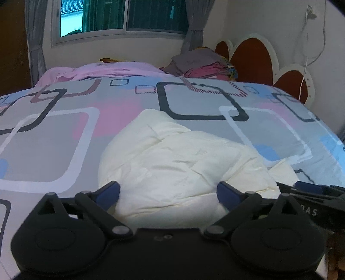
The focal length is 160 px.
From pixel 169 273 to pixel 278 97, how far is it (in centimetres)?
86.0

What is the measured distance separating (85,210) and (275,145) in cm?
41.9

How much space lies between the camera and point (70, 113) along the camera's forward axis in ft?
1.051

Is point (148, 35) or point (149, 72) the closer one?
point (149, 72)

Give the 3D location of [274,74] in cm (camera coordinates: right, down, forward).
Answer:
(87.1, -59.7, 102.1)

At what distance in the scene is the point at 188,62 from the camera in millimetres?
1405

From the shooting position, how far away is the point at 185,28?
156.8 centimetres

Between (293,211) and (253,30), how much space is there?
1.807 meters

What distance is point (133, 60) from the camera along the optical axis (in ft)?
5.277

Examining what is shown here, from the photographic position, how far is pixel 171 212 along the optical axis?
12.3cm

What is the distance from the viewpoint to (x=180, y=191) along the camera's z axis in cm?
13.1

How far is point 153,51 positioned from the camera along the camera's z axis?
1.615 m

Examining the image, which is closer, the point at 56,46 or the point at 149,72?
the point at 149,72

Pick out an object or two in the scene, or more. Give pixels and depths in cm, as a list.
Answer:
- pink blanket [102, 72]: 66.0 cm
- bed sheet [64, 138]: 26.0 cm
- cream padded garment [179, 164]: 14.6 cm
- red headboard [256, 58]: 114.7 cm

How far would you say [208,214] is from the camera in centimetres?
12.7

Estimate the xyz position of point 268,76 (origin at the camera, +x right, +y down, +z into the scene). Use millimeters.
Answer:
(846, -593, 1085)

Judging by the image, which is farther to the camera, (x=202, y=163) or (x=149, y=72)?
(x=149, y=72)

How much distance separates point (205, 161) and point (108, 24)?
6.312 ft
